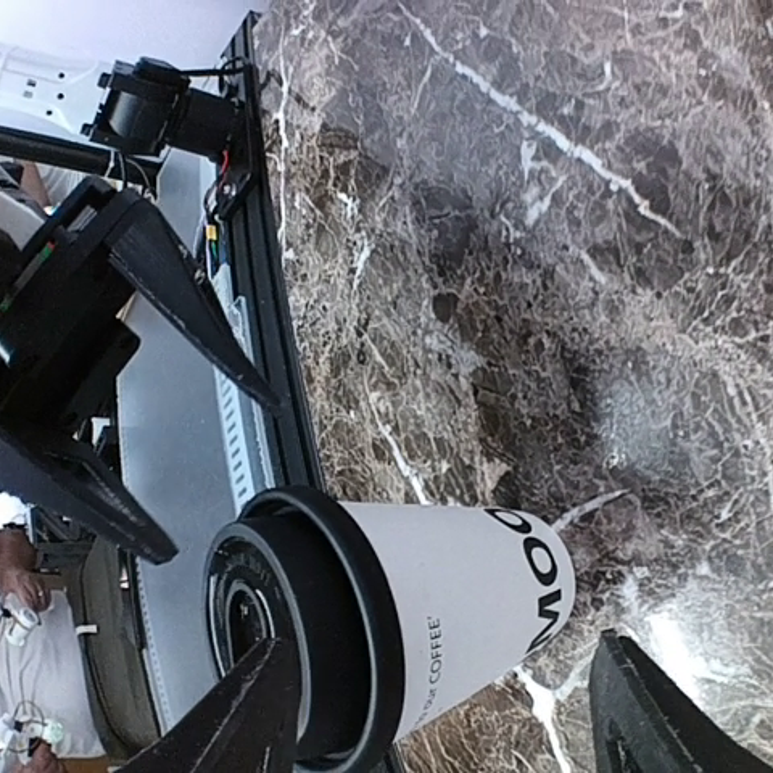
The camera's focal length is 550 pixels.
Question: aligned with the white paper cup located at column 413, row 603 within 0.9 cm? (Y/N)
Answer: N

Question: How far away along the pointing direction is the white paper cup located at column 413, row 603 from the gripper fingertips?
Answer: About 3.3 cm

